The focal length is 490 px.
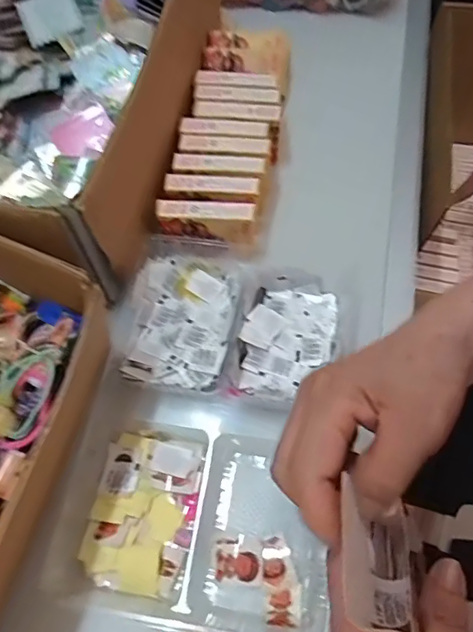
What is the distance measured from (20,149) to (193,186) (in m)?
0.201

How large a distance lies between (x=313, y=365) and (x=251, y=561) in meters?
0.169

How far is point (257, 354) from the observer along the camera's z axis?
1.476 feet

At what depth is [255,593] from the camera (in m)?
0.371

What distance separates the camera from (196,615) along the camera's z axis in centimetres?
36.4

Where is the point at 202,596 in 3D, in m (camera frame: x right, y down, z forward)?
(-0.026, 0.216, 0.370)

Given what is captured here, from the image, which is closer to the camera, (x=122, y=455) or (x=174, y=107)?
(x=122, y=455)

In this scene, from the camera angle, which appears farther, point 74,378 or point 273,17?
point 273,17

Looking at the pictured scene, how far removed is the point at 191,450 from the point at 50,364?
144 millimetres

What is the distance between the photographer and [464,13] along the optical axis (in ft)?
2.316

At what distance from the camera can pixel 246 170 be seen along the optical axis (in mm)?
487

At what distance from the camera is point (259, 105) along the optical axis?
1.719ft

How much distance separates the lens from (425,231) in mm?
750

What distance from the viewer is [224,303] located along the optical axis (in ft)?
1.526

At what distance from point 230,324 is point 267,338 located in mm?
37

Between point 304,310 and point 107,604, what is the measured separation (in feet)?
0.975

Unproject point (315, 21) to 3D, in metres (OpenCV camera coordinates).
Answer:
(0.112, -0.416, 0.711)

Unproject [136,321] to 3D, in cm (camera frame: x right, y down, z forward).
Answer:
(-9.4, 0.6, 46.3)

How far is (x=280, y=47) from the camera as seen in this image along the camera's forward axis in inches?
22.71

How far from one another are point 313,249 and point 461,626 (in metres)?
0.835

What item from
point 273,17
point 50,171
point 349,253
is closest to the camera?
point 50,171

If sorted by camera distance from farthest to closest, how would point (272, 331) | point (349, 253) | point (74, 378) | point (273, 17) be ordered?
point (349, 253)
point (273, 17)
point (272, 331)
point (74, 378)
